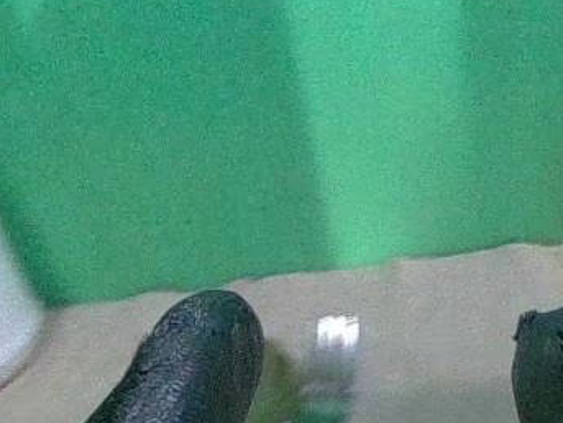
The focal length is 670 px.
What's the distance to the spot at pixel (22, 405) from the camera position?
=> 34.5 centimeters
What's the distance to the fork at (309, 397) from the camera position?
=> 30.2 centimeters
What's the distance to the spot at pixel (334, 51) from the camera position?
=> 34.4 centimeters
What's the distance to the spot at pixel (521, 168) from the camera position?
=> 35.9 centimeters
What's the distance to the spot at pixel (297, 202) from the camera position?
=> 38.1 centimeters
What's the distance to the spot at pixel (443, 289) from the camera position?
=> 36.4 centimeters
